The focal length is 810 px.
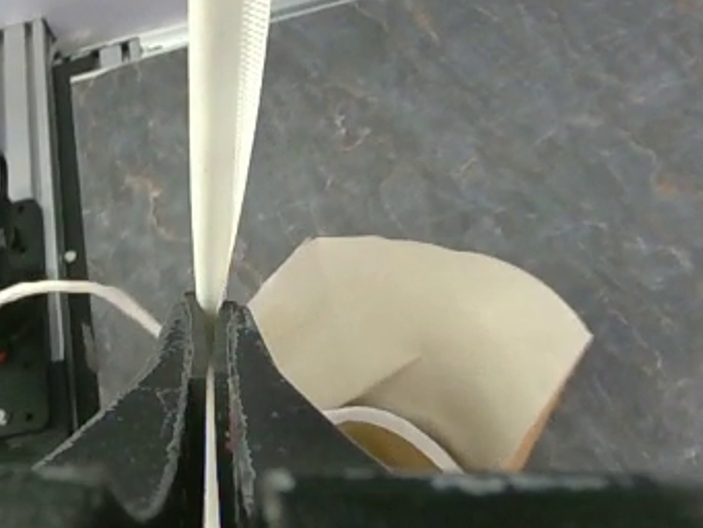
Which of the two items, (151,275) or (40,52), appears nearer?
(151,275)

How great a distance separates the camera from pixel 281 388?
103 millimetres

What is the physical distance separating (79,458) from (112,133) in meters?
0.646

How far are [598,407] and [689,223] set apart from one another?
0.156 meters

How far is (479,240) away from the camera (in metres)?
0.616

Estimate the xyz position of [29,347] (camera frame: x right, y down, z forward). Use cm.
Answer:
(-24.1, 6.4, 58.2)

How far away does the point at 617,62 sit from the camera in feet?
2.236

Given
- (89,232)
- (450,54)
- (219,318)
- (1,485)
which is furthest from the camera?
(450,54)

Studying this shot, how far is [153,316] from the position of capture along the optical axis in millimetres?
597

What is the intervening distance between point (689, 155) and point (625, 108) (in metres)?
0.060

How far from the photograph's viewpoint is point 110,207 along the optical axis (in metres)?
0.649

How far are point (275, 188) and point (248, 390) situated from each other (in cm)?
55.3

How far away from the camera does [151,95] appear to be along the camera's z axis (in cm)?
69.8

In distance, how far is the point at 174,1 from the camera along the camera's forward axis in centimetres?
77.7

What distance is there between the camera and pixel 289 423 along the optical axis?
0.091m

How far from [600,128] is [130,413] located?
24.19 inches

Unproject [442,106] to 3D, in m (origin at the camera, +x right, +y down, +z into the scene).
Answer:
(0.072, -0.130, 0.673)

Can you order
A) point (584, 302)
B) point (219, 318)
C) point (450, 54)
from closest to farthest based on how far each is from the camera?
1. point (219, 318)
2. point (584, 302)
3. point (450, 54)

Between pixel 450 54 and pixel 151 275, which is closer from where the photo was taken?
pixel 151 275

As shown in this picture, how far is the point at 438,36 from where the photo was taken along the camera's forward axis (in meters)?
0.706

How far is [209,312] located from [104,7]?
2.332 feet

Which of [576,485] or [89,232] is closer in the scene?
[576,485]

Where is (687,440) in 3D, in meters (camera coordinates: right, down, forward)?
(0.206, 0.109, 0.546)
